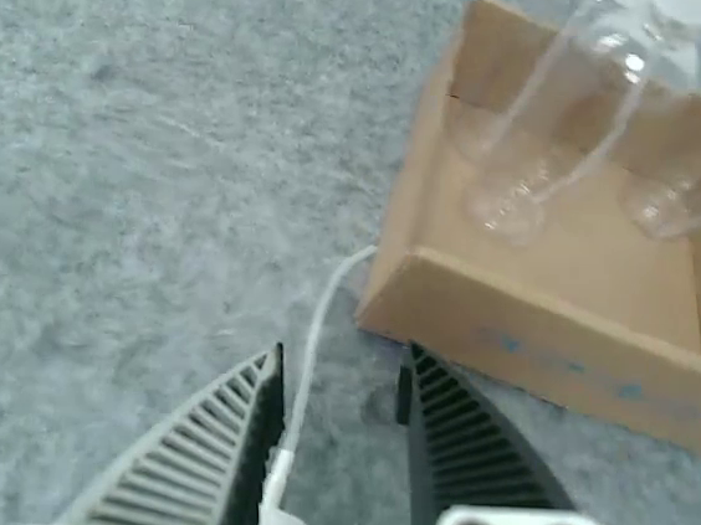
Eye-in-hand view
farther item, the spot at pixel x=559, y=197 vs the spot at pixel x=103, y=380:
the spot at pixel x=559, y=197
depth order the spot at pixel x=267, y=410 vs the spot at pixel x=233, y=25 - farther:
the spot at pixel x=233, y=25
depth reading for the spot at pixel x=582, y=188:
321 mm
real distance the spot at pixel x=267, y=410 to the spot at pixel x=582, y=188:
265 mm
